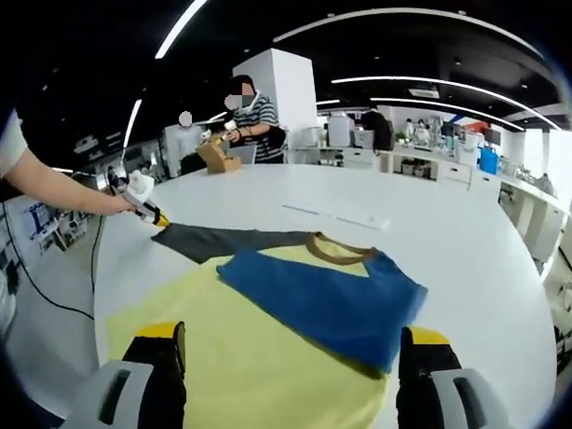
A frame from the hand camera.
- Is the blue sleeve at [333, 296] in excess of 0.4 m from the lens? (Y/N)
- N
- Is the garment at [253, 366] in excess of 0.32 m from the lens? (Y/N)
- N
- Is the surface at [298, 295] in excess of 0.1 m from the lens? (Y/N)
- Y
